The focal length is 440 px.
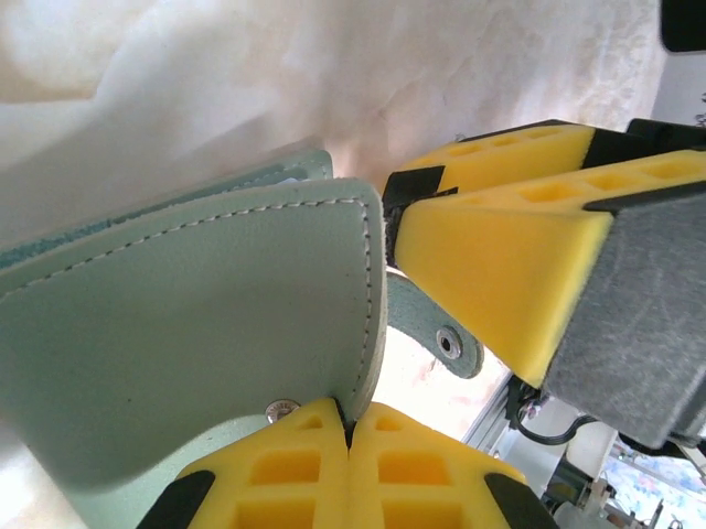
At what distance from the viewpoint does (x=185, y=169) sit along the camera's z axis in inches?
3.55

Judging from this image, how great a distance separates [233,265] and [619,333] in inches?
2.85

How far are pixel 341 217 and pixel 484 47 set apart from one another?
0.421ft

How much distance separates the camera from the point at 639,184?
0.267 feet

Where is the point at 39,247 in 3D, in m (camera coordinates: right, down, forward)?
(-0.053, -0.004, 0.074)

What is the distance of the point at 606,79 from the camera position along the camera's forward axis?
1.003 ft

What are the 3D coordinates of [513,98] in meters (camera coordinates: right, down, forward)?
(0.077, -0.078, 0.199)

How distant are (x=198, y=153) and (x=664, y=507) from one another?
533.8cm

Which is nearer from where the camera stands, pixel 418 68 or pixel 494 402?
pixel 418 68

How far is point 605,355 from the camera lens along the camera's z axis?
0.081 meters

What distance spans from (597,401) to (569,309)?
0.023 m

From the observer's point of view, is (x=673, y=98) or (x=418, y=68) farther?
(x=673, y=98)

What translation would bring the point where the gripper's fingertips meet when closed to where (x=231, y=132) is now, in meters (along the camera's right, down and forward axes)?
(-0.026, -0.064, 0.002)

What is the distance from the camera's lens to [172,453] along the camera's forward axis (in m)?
0.097

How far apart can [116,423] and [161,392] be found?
0.40 inches

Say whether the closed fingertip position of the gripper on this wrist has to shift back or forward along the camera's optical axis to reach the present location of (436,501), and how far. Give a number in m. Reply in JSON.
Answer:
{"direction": "back", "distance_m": 0.037}

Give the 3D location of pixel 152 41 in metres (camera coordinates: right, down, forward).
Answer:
(-0.035, -0.041, 0.078)

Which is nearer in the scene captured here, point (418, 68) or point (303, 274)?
point (303, 274)

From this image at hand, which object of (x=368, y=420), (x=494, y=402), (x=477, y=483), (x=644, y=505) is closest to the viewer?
(x=477, y=483)

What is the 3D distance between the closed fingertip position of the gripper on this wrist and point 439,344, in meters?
0.052

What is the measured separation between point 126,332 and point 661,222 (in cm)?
9.5

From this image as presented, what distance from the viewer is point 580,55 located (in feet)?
0.821

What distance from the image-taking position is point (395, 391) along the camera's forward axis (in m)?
0.198

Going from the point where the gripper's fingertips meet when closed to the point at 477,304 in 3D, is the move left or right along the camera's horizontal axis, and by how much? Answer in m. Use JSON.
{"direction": "right", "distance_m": 0.026}

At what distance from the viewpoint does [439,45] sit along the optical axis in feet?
0.472

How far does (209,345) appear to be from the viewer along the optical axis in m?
0.089

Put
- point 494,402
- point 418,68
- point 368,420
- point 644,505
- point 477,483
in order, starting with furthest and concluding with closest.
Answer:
point 644,505 → point 494,402 → point 418,68 → point 368,420 → point 477,483
